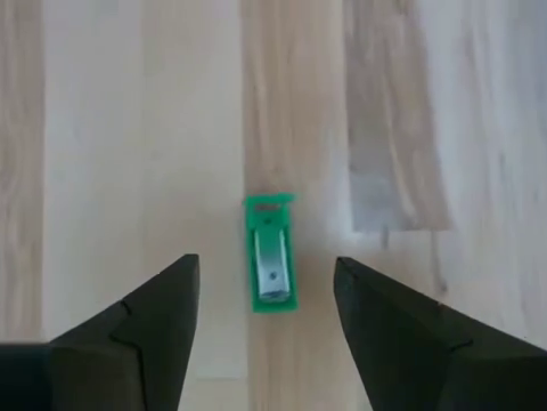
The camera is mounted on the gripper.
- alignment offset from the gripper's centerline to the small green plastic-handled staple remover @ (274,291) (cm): right: 0.4 and down: 1.9
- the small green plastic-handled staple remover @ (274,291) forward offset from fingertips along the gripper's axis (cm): 1.8
